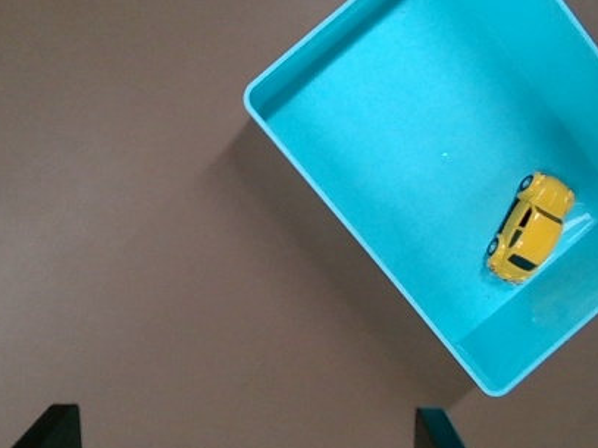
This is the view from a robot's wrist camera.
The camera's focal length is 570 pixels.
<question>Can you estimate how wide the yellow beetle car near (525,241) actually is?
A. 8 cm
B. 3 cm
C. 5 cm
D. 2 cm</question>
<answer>C.</answer>
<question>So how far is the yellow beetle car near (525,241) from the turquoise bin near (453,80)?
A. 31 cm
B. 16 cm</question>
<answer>B.</answer>
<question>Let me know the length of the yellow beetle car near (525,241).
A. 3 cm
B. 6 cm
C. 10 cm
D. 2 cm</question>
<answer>C.</answer>
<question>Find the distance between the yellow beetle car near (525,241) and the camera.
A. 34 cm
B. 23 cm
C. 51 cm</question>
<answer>C.</answer>
